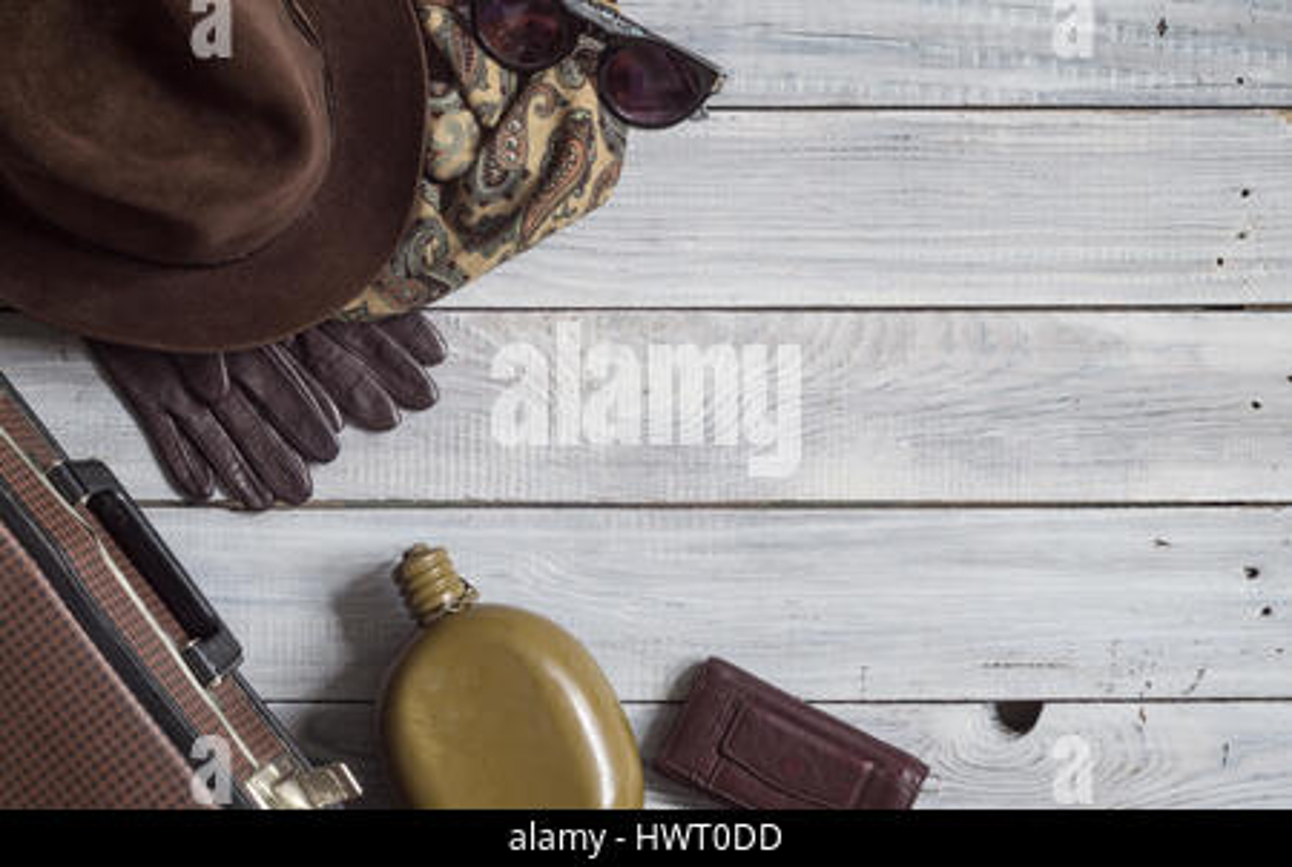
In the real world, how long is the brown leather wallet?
around 12.6cm
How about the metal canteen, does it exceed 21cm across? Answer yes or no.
No
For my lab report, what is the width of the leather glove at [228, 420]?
Close to 8.3cm.
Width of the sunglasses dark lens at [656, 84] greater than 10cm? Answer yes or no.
No
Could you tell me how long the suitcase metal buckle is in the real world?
About 5.2cm, I think.
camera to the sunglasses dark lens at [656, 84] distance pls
About 97.4cm.
